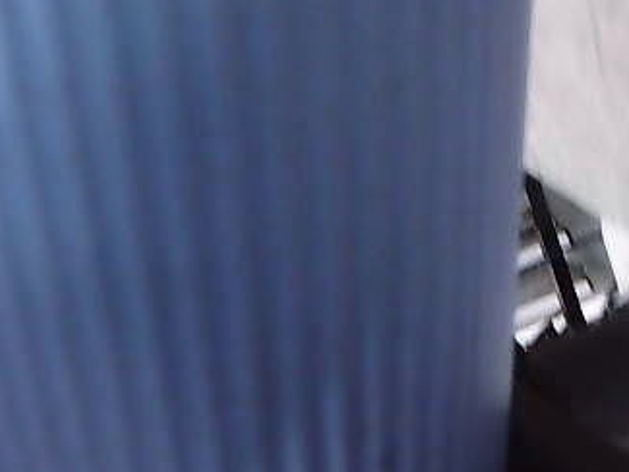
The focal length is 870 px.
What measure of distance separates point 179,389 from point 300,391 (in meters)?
0.011

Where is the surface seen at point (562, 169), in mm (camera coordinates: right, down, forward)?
(129, -36, 478)

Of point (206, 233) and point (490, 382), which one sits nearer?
point (206, 233)

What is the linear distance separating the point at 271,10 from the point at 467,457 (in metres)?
0.053

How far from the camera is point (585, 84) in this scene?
39.8 centimetres

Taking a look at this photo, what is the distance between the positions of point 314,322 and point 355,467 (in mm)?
16

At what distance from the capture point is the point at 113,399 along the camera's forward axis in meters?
0.076

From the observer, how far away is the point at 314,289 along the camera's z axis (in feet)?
0.247

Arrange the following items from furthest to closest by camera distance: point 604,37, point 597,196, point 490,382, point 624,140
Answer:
point 597,196 → point 624,140 → point 604,37 → point 490,382

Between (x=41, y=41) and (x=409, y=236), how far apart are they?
3.5 cm

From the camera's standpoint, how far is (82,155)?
0.067 metres

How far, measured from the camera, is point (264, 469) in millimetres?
80

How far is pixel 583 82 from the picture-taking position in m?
0.399

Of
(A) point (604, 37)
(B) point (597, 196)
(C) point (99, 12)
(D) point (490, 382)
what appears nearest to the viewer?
(C) point (99, 12)

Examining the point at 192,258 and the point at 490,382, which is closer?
the point at 192,258

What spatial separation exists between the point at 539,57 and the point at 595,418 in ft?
0.588

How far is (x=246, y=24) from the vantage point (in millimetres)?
65

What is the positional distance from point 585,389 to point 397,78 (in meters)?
0.413

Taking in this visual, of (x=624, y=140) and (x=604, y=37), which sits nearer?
(x=604, y=37)

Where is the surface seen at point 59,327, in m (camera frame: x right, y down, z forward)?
(-0.022, 0.008, 0.074)

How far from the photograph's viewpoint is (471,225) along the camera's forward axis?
83mm

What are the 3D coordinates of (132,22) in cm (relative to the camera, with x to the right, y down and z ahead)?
(-1.3, -1.6, 6.3)

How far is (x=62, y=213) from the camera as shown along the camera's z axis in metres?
0.069
